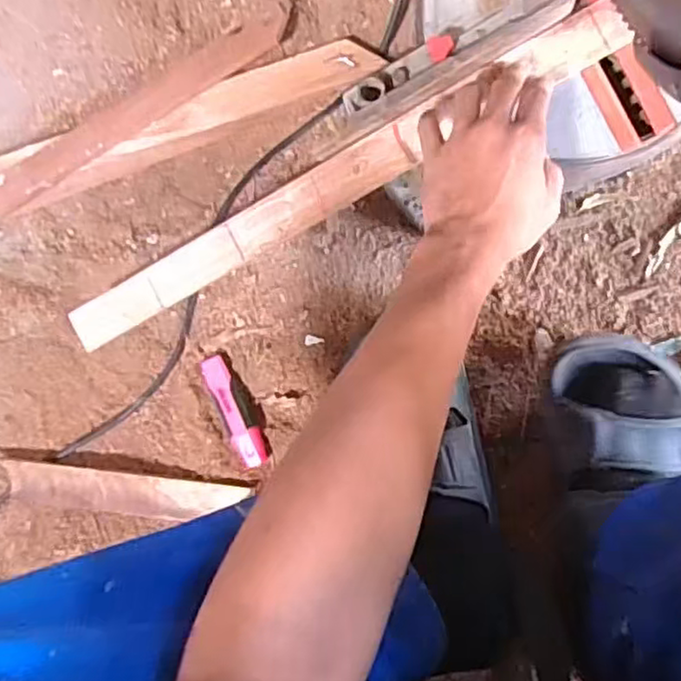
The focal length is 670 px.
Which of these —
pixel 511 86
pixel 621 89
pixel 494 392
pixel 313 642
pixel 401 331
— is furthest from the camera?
pixel 494 392

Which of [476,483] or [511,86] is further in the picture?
[476,483]

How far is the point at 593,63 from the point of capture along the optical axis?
1.550 ft

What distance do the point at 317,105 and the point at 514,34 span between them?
0.584 feet

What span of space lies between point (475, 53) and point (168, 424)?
1.363 feet

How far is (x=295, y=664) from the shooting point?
0.248m

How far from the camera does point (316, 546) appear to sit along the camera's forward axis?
0.892ft

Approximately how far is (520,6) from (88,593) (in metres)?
0.456

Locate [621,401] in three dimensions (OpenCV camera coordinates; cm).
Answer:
(20.7, 4.4, 48.5)

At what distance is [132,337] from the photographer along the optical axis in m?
0.619

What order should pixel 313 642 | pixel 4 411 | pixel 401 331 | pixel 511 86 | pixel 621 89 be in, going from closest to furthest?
pixel 313 642 → pixel 401 331 → pixel 511 86 → pixel 621 89 → pixel 4 411

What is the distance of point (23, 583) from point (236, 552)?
97 mm

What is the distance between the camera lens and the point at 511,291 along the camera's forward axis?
549 mm

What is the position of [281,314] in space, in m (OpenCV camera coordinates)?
(-0.052, -0.024, 0.591)

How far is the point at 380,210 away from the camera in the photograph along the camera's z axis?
21.96 inches

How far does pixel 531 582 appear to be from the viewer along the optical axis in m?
0.504

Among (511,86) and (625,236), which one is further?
(625,236)

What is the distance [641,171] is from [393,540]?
15.19 inches

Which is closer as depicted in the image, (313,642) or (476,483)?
(313,642)

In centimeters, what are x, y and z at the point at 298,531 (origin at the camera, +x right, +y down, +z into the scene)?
(-1.7, 7.6, 27.4)

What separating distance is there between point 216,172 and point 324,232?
0.113 meters

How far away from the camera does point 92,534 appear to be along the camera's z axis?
2.146 ft

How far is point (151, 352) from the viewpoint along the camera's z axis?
620 millimetres
